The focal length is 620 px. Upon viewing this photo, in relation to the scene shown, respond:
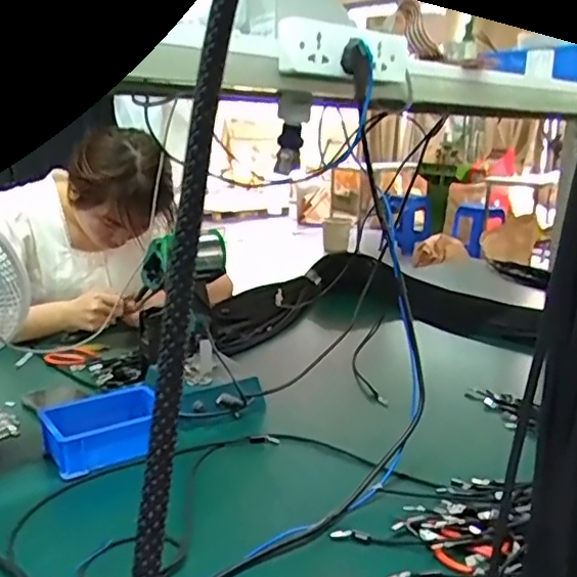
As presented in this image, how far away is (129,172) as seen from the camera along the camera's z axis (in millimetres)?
1042

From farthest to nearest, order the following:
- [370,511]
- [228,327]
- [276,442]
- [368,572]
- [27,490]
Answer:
[228,327], [276,442], [27,490], [370,511], [368,572]

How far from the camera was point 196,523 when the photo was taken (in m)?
0.63

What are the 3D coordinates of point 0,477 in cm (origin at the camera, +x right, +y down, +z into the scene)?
(-34.5, 22.6, 74.3)

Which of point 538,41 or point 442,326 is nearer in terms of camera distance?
point 538,41

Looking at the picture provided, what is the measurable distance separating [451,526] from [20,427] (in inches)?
22.15

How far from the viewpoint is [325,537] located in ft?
2.02

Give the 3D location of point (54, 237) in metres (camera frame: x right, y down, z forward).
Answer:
(-0.453, -0.098, 1.201)

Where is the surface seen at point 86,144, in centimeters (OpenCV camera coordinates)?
(-35.3, -25.1, 108.3)

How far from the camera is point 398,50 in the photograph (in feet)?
2.20

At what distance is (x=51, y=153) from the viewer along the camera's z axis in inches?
63.78

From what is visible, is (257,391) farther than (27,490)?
Yes

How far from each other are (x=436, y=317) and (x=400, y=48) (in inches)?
28.74

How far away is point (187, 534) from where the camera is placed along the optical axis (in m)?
0.61

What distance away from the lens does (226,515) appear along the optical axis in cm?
65.1

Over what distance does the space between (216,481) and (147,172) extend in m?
0.59

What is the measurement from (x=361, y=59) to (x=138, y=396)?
513 mm

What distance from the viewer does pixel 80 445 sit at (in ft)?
2.32

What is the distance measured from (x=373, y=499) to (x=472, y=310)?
73.1 centimetres

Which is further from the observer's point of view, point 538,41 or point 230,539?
point 538,41

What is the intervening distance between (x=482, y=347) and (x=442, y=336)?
118 millimetres

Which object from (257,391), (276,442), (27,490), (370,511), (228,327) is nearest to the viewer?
(370,511)

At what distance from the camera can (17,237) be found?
1.14 meters
